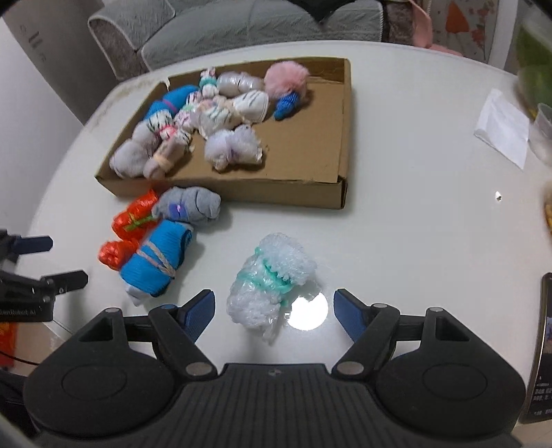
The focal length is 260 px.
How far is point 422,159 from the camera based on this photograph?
0.737 ft

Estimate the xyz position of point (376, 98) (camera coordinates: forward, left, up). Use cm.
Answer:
(26.8, -12.0, 18.6)

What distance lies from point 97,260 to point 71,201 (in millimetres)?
163

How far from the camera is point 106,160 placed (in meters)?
0.259

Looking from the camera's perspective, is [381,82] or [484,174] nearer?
[484,174]

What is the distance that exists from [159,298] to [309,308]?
13.9 centimetres

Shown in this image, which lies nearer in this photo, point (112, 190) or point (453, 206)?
point (453, 206)

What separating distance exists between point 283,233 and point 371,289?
8.7cm

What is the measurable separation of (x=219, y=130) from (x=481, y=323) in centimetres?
32.6

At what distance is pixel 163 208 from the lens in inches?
8.51

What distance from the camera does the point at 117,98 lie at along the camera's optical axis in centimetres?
41.6

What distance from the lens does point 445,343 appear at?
0.205 feet

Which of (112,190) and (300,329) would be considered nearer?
(300,329)

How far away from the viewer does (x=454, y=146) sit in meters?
0.224

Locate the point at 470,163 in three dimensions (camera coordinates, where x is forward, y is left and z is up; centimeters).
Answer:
(21.3, -20.7, 9.1)

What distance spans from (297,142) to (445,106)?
0.212 m

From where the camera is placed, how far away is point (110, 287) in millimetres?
231

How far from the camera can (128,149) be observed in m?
0.255

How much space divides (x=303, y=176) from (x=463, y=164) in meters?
0.179

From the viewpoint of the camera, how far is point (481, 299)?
166mm

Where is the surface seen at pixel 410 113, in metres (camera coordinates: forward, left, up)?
(0.251, -0.157, 0.160)
